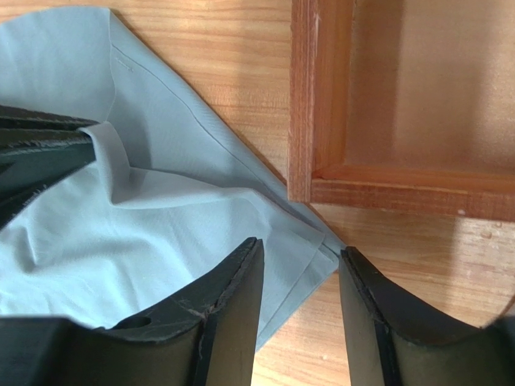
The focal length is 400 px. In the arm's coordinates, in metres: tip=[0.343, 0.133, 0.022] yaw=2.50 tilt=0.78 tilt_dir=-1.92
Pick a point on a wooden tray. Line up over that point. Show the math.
Wooden tray: at (496, 103)
Going straight down, the gripper lands at: (305, 250)
Offset right in the picture ≈ 0.065 m
Offset up in the picture ≈ 0.053 m
Picture right, in the arm's axes = (cos(yaw), sin(yaw)) = (cos(2.50), sin(2.50)) = (-0.801, 0.598)
Picture up, in the arm's axes = (-sin(yaw), cos(yaw)) = (-0.598, -0.801)
Move = offset right × picture right + offset up × picture up = 0.065 × (-0.801, 0.598) + 0.053 × (-0.598, -0.801) = (-0.084, -0.004) m
New position = tip + move = (0.343, 0.133) + (-0.084, -0.004) = (0.259, 0.129) m
Length of the move = √((-0.084)² + (-0.004)²) = 0.084 m
Lined up already (within 0.02 m)? 0.084 ≥ 0.02, so no
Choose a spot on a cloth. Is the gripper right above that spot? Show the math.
Cloth: at (143, 220)
Going straight down, the gripper lands at: (305, 250)
Offset right in the picture ≈ -0.074 m
Offset up in the picture ≈ 0.009 m
Picture right, in the arm's axes = (cos(yaw), sin(yaw)) = (cos(2.50), sin(2.50)) = (-0.801, 0.598)
Picture up, in the arm's axes = (-sin(yaw), cos(yaw)) = (-0.598, -0.801)
Move = offset right × picture right + offset up × picture up = -0.074 × (-0.801, 0.598) + 0.009 × (-0.598, -0.801) = (0.054, -0.051) m
New position = tip + move = (0.343, 0.133) + (0.054, -0.051) = (0.397, 0.082) m
Length of the move = √(0.054² + (-0.051)²) = 0.074 m
Lined up (within 0.02 m)? 0.074 ≥ 0.02, so no
